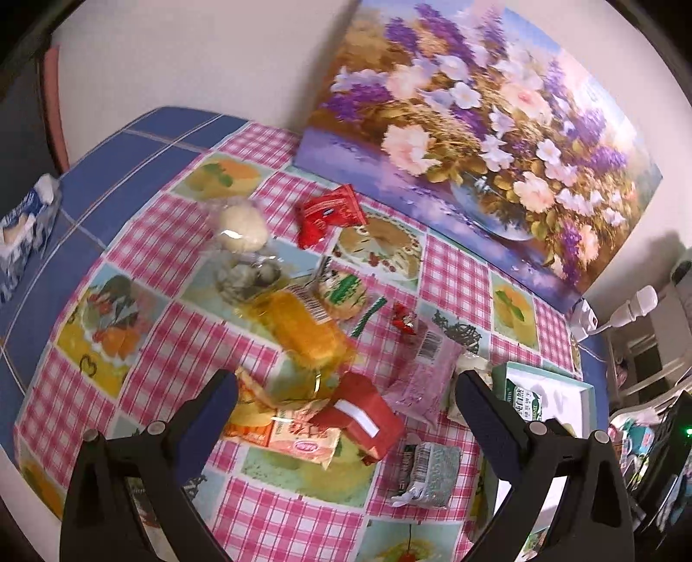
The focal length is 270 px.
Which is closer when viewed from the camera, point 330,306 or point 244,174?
point 330,306

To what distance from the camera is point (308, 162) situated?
1.196 feet

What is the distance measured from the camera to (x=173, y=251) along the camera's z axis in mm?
248

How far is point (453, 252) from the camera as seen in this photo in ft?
1.23

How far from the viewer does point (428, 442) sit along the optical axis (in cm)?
20.6

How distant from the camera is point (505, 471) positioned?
0.199 ft

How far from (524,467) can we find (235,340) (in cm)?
23.3

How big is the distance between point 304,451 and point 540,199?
441 mm

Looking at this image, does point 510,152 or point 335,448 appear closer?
point 335,448

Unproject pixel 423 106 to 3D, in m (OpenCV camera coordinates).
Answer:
(0.104, -0.254, 0.276)

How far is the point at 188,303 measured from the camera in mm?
229

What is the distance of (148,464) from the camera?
0.05m

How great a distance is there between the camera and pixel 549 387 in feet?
1.00

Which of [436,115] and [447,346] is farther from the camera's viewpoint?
[436,115]

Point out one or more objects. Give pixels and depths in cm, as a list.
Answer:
- orange wrapper (281,426): 17.1 cm
- pink pouch (422,381): 22.4 cm
- checked tablecloth (164,346): 20.2 cm
- red packet (361,415): 18.0 cm
- yellow-orange bag (305,333): 20.8 cm

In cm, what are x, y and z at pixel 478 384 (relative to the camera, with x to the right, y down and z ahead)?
(5.2, 3.4, 9.1)

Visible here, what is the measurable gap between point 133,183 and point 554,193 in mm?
637

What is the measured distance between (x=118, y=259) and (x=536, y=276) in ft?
2.04
